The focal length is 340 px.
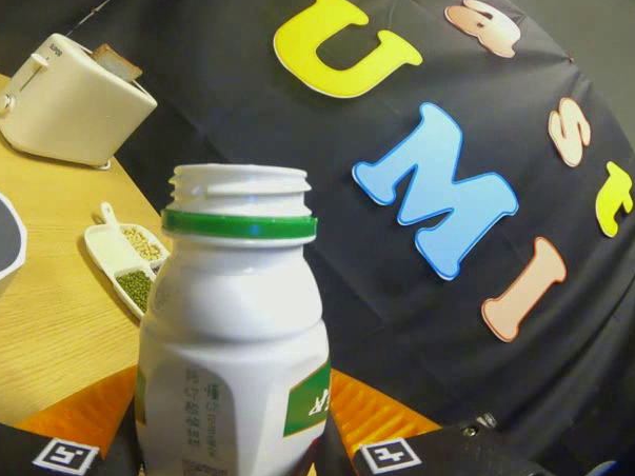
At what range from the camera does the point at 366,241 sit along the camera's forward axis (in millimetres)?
670

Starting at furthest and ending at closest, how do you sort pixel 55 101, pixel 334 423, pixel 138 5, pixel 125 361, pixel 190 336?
pixel 138 5 > pixel 55 101 > pixel 125 361 > pixel 334 423 > pixel 190 336

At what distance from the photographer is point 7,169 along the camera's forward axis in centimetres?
25.0

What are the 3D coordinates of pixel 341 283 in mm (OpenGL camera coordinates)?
(50, -102, -675)

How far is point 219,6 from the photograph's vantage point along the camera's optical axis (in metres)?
0.612

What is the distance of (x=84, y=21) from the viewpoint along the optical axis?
58.9 cm

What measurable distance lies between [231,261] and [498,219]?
2.406ft

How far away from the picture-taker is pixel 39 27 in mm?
455

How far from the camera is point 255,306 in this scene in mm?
76

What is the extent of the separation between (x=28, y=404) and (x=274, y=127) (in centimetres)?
64.5

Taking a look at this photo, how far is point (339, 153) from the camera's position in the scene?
655mm

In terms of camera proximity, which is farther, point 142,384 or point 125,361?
point 125,361

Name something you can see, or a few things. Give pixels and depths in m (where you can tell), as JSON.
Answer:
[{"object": "white plastic bottle", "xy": [230, 363], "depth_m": 0.072}, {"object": "cream toaster", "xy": [72, 100], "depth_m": 0.289}, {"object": "orange ribbed coaster", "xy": [87, 411], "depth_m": 0.080}, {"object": "small white divided dish", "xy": [127, 258]}]

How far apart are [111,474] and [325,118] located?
687 millimetres

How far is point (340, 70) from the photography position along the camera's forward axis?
64.2 centimetres

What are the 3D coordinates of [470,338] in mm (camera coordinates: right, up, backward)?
(356, -251, -695)

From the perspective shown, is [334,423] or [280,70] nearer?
[334,423]

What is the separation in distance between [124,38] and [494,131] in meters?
0.897
